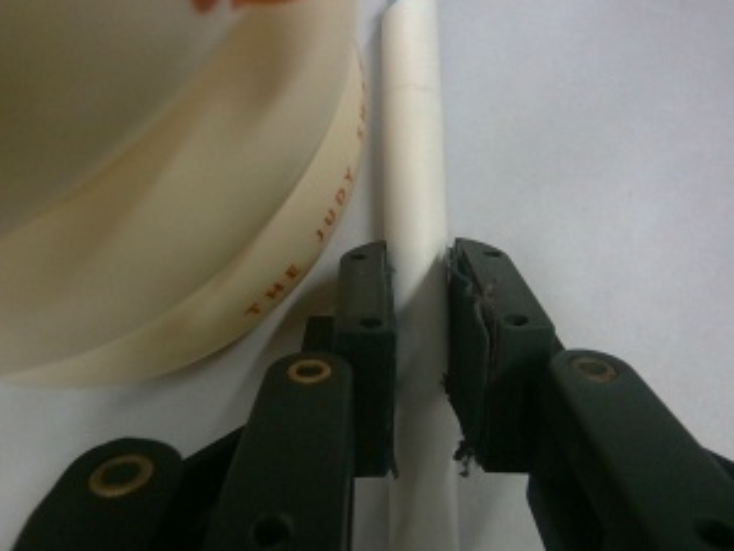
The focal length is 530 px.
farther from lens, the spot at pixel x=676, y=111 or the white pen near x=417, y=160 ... spot at pixel x=676, y=111
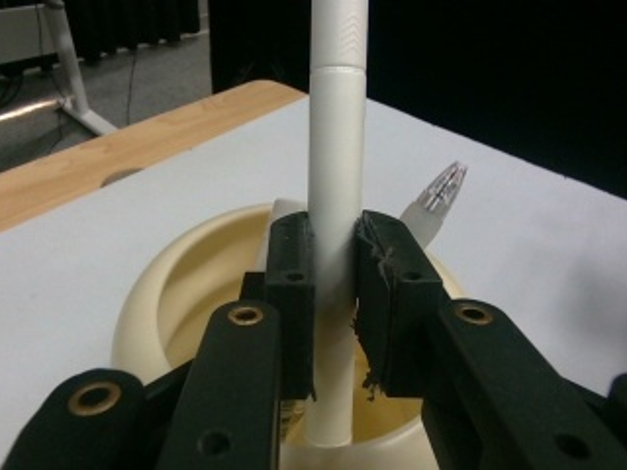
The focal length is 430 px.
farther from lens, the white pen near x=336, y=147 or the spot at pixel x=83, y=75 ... spot at pixel x=83, y=75
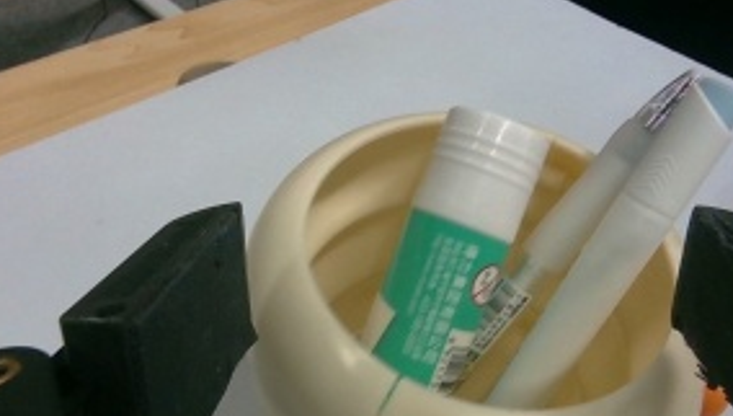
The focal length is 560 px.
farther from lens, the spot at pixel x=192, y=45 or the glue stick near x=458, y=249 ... spot at pixel x=192, y=45
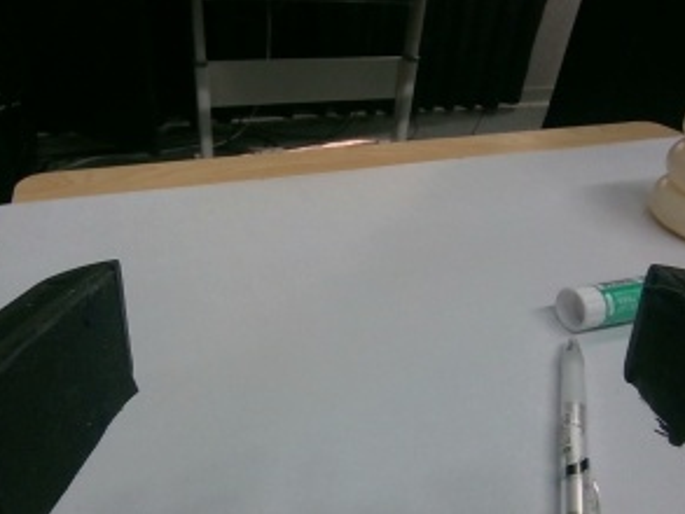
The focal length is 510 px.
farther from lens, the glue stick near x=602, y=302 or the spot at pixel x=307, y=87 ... spot at pixel x=307, y=87
